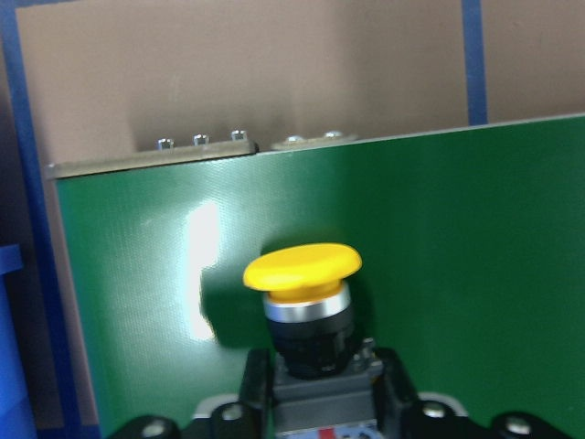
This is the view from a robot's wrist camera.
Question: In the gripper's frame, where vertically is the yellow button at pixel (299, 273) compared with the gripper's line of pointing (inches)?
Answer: 1.7 in up

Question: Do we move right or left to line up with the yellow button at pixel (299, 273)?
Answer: Left

